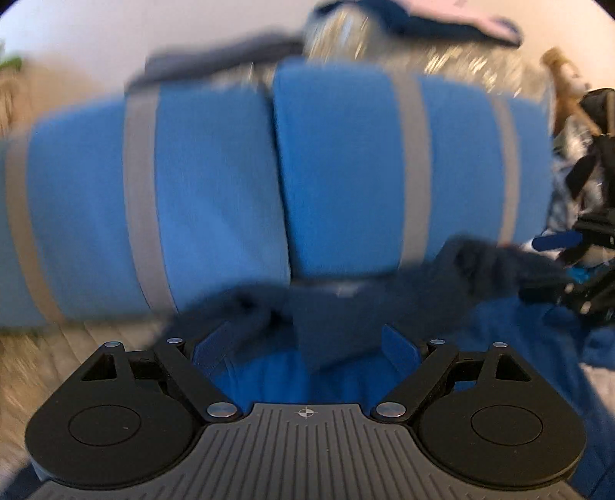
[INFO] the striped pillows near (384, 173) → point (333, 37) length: 0.289 m
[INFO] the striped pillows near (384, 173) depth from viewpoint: 0.409 m
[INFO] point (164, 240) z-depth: 0.377 m
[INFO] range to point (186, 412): 0.058 m
